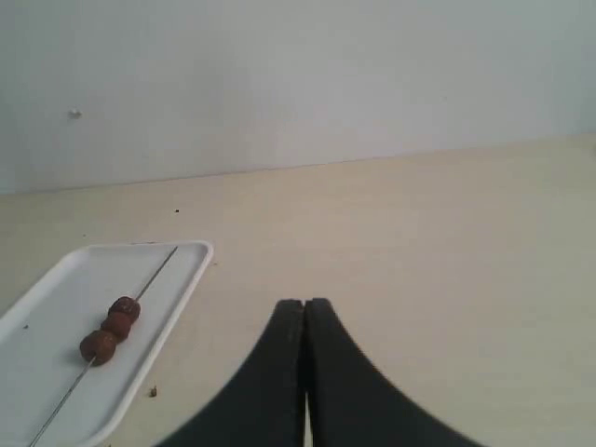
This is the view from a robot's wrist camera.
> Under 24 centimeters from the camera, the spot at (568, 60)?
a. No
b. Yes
a.
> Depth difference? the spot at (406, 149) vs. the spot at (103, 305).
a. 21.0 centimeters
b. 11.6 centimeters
a.
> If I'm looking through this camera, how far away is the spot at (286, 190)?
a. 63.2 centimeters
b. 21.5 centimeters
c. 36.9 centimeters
a.
